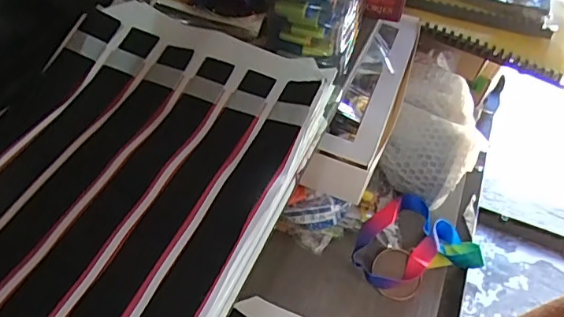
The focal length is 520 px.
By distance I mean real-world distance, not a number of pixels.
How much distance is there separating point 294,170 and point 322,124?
0.06 meters

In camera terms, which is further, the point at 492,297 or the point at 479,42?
the point at 492,297

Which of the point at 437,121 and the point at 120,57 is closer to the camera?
the point at 120,57

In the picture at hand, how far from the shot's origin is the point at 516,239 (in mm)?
1681

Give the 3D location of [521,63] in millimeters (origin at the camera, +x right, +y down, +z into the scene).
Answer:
(341, -135, 737)

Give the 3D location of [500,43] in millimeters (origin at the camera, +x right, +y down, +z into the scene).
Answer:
(311, -163, 733)

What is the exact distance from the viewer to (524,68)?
74.6 cm

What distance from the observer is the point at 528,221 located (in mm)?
1721

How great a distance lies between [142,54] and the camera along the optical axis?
41.2cm

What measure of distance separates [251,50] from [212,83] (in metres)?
0.05

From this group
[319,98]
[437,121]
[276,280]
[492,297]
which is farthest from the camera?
[492,297]

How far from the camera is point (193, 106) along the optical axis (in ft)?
1.27

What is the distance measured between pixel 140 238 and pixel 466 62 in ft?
1.83

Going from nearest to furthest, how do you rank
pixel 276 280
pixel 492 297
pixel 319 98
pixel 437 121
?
1. pixel 319 98
2. pixel 276 280
3. pixel 437 121
4. pixel 492 297

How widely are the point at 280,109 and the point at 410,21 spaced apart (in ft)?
1.37

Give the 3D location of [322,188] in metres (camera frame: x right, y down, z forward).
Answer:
(0.047, 0.035, 0.602)

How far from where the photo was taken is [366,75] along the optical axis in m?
0.65

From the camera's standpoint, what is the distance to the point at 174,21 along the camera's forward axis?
1.465ft

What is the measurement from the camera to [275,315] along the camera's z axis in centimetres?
59.8

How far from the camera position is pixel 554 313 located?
0.31 meters

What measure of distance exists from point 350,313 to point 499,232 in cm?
124.3

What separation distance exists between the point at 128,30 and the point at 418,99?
42.8 centimetres

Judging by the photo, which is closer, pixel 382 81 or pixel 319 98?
pixel 319 98
